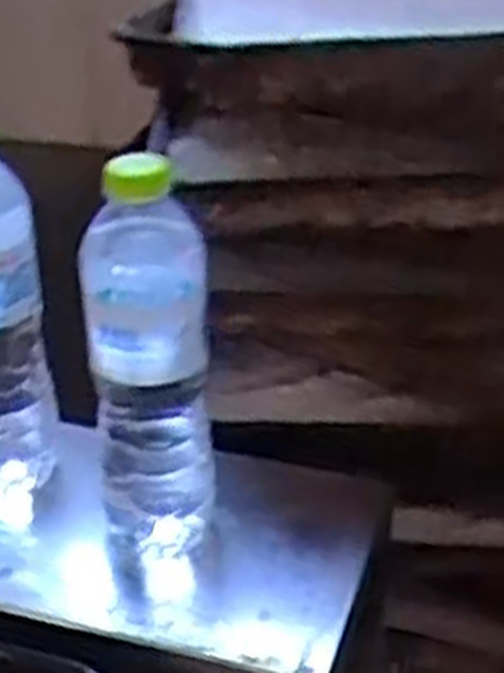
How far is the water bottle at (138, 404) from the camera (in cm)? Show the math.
Edge pixels: (140, 152), (157, 603)
Actual size ≈ 23.5 cm
Size in pixels = √((157 - 140)² + (603 - 152)²) = 451 px
Focal length ≈ 1220 px
Depth = focal length × actual size / size in pixels = 1220 × 23.5 / 451 = 63.6 cm
